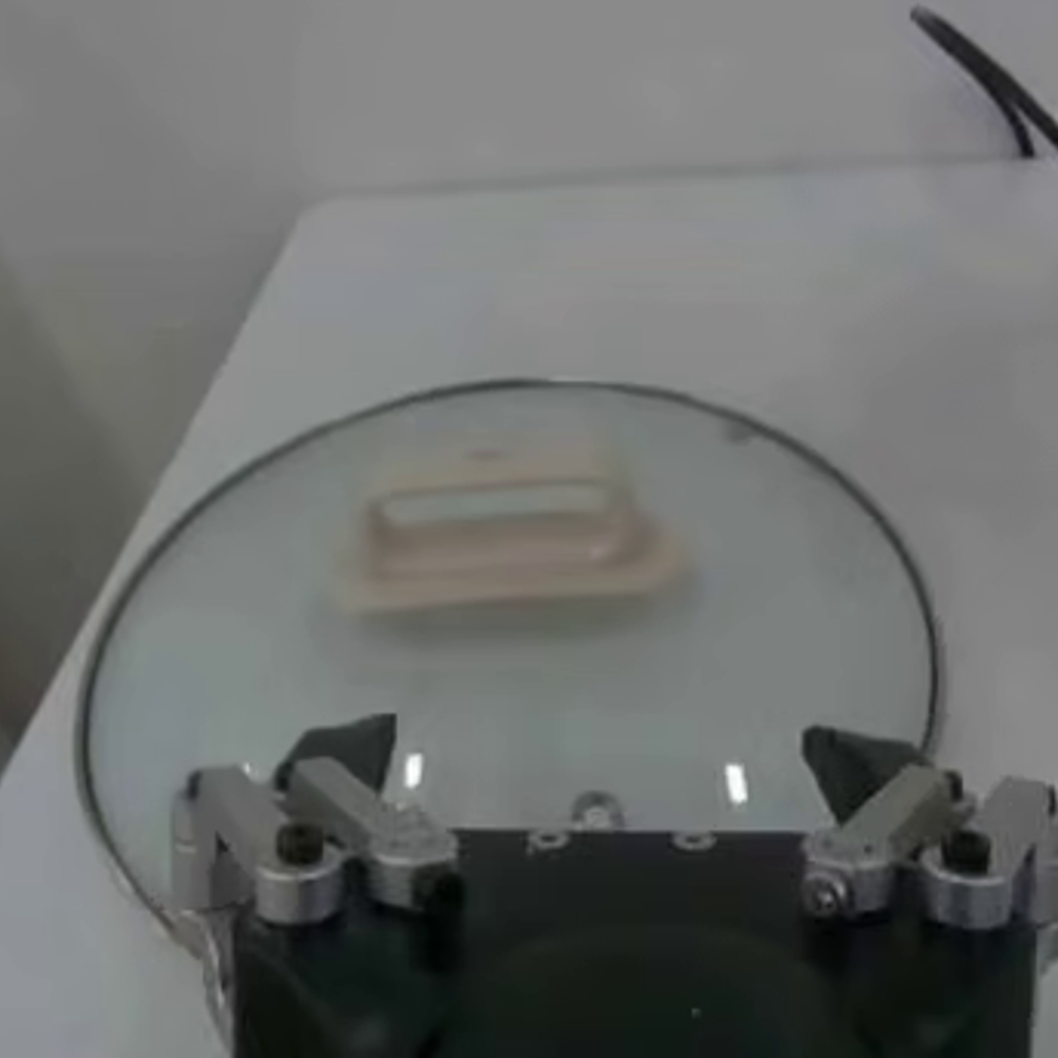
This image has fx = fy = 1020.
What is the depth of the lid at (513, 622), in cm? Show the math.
Real size ≈ 28.0 cm
Edges: (89, 675), (916, 573)
Size in pixels = √((916 − 89)² + (675 − 573)²) = 833 px
Depth = focal length × real size / size in pixels = 1020 × 28.0 / 833 = 34.3 cm
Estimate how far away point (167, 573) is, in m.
0.367
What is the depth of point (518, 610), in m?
0.343
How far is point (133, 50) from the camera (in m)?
0.574
